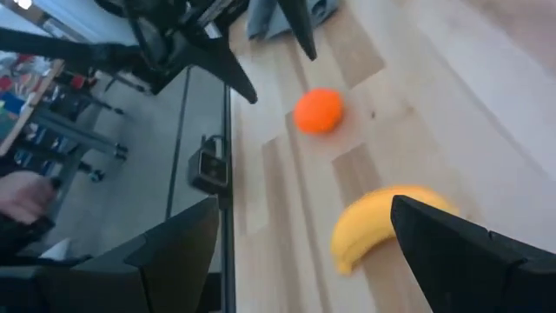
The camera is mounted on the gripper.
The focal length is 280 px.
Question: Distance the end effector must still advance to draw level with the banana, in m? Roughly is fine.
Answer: About 0.08 meters

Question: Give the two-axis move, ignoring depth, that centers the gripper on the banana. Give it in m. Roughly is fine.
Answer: Right 0.05 meters, down 0.07 meters

